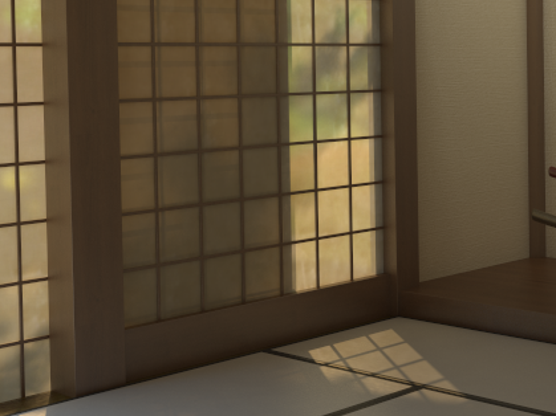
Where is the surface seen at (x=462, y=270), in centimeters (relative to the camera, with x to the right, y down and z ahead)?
(109, 37, 693)

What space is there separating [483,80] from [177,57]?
231 centimetres

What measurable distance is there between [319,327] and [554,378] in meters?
1.41

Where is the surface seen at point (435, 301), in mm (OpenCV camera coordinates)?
(837, 493, 6253)

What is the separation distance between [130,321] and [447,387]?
4.69 ft

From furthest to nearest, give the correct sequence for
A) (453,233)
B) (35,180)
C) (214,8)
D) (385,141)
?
1. (453,233)
2. (385,141)
3. (214,8)
4. (35,180)

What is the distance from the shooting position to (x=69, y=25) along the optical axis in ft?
16.0

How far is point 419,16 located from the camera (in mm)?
6512

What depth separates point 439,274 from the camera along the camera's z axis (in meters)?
6.78

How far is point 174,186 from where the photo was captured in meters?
5.44

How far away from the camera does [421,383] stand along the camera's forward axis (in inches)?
199

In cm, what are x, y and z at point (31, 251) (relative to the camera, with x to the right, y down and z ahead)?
(-104, 18, 508)

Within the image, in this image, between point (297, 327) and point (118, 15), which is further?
point (297, 327)

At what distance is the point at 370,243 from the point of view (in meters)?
6.39

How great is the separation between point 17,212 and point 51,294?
0.39 meters

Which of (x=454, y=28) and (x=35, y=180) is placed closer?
(x=35, y=180)

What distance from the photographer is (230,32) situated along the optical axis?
18.3 feet

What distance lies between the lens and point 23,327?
5077 millimetres

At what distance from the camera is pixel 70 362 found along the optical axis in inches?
199

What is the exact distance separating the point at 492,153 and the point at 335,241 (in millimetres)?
1421

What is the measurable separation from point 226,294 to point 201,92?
98 centimetres

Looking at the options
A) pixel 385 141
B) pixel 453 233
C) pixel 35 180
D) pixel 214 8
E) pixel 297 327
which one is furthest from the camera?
pixel 453 233

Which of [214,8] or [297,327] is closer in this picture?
[214,8]
